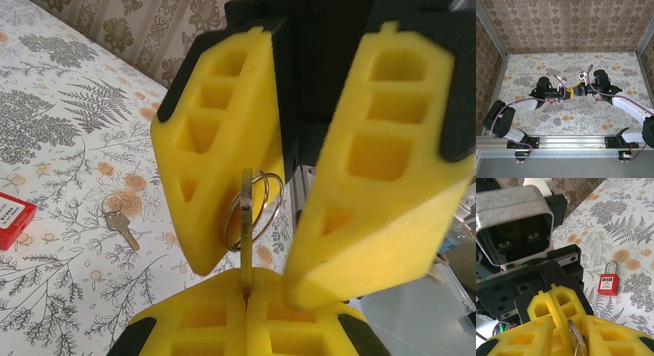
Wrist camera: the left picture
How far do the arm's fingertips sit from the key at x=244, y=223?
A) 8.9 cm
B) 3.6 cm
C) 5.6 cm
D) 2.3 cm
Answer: B)
